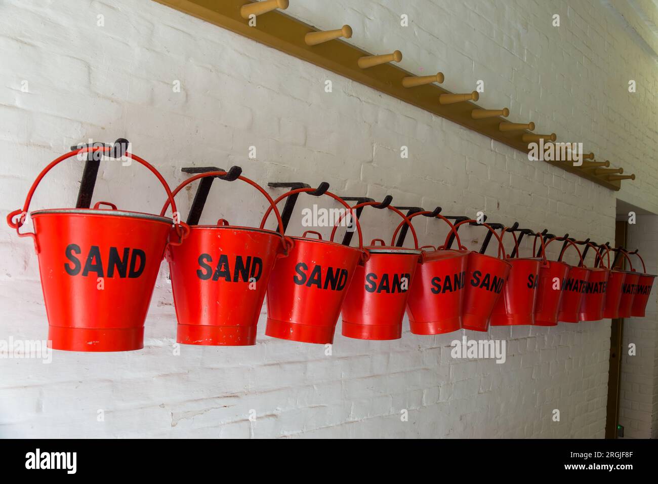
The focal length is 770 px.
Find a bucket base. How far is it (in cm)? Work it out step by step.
Position in the image: (95, 338)
Endpoints: (48, 337), (144, 339)
Span in the image = √((144 - 48)² + (339 - 337)²) = 96 px
Real span ≈ 18.5 cm
Distance from the camera = focal length · real span / span in the image = 770 · 18.5 / 96 = 148.4 cm
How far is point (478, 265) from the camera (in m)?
2.27
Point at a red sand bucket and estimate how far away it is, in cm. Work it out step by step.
Position in the image: (97, 267)
Endpoints: (97, 147), (97, 350)
Span in the image = 350 - 147 = 203 px
Real span ≈ 39.2 cm
Distance from the camera = focal length · real span / span in the image = 770 · 39.2 / 203 = 148.7 cm
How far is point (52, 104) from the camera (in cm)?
169.1
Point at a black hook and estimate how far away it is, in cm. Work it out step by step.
Position in the image: (94, 167)
Endpoints: (76, 207), (119, 137)
Span in the image = √((119 - 76)² + (207 - 137)²) = 82 px
Real span ≈ 17.9 cm
Distance from the camera = focal length · real span / span in the image = 770 · 17.9 / 82 = 168.1 cm
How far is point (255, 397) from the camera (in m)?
2.10
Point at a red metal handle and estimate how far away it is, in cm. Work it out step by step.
Position in the image: (75, 153)
Endpoints: (6, 216), (170, 188)
Span in the image = √((170 - 6)² + (216 - 188)²) = 166 px
Real span ≈ 33.0 cm
Distance from the camera = focal length · real span / span in the image = 770 · 33.0 / 166 = 153.1 cm
